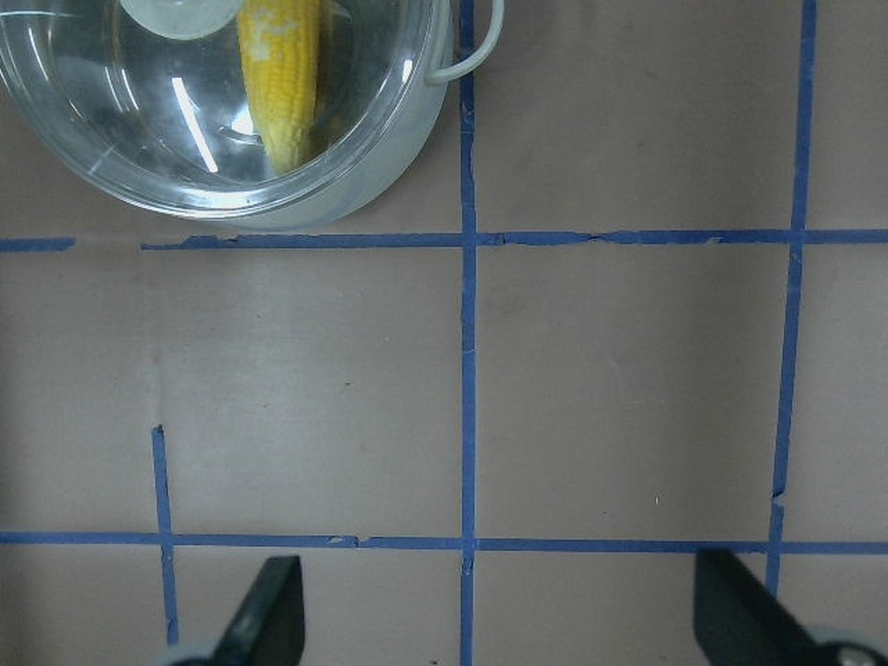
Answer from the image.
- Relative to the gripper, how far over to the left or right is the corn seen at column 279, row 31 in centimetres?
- Left: 11 cm
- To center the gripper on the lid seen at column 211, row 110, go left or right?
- Left
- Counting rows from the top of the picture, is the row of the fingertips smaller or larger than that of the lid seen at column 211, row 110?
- Larger
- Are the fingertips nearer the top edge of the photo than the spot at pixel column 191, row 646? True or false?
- True
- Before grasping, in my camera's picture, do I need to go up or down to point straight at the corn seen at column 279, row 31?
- Up
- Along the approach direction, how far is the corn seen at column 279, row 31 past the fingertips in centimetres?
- 23 cm
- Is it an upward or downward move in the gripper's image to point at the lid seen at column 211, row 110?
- Up
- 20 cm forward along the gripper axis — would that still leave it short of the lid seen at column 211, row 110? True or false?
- True
